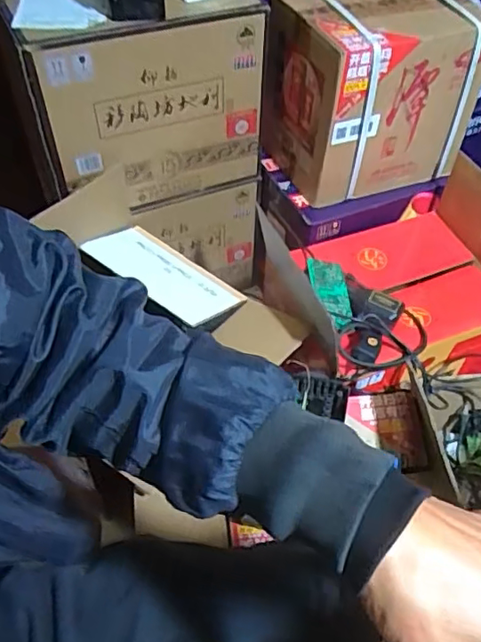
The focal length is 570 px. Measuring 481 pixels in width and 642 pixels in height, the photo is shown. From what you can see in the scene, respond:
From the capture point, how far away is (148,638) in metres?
0.49

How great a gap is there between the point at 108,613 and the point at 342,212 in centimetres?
82.9

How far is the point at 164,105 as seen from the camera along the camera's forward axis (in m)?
0.94

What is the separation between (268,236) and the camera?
970mm

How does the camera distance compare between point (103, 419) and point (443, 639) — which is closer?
point (443, 639)

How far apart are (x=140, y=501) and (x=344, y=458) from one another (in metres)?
0.52

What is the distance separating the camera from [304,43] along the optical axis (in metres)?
0.93

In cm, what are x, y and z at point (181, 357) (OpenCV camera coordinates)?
(-3.4, 2.3, 33.8)

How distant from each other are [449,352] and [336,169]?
0.38 metres

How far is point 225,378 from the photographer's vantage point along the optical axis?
0.33 m

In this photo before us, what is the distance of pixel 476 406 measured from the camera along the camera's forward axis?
1.05 m

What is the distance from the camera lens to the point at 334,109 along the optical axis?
0.93 m

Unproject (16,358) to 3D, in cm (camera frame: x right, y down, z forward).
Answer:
(-11.6, 2.0, 30.0)

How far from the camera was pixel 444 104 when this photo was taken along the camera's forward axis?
101.0 centimetres

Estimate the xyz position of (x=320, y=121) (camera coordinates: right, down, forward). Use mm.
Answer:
(132, -322, 946)

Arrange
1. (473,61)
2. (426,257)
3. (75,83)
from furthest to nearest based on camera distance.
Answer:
(426,257), (473,61), (75,83)

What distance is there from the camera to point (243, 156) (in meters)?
1.10

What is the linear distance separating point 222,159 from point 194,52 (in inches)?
8.55

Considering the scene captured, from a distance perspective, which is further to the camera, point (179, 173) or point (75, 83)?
point (179, 173)

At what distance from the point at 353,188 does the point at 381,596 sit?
90.3 cm

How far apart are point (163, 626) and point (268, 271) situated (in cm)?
62.9

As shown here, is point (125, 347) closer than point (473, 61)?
Yes

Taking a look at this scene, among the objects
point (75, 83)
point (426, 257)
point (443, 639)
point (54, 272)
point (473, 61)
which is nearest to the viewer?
point (443, 639)
